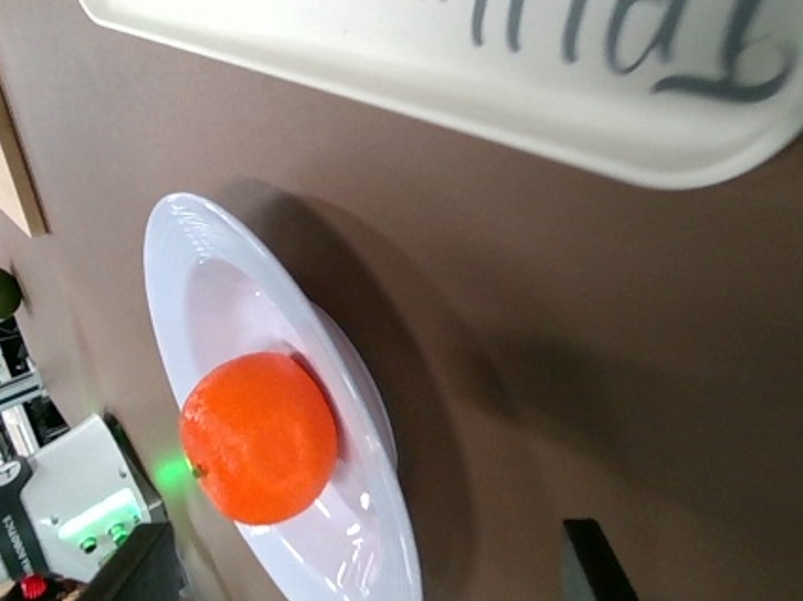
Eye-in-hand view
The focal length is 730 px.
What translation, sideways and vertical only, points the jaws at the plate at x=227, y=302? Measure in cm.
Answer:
7.7 cm to the left, then 2.4 cm up
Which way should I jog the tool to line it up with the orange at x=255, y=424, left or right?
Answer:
left
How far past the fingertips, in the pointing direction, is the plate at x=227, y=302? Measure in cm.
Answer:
18.6 cm
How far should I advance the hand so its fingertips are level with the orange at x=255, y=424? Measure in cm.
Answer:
13.2 cm
